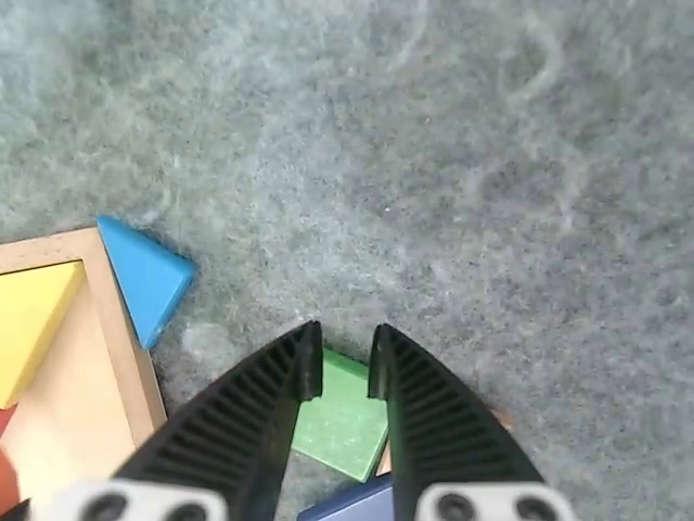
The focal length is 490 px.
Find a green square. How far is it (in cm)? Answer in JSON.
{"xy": [342, 429], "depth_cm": 16.5}
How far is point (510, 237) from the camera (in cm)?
15.2
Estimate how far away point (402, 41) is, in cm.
14.5
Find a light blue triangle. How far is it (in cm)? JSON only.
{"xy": [146, 277], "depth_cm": 16.6}
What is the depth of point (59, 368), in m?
0.187
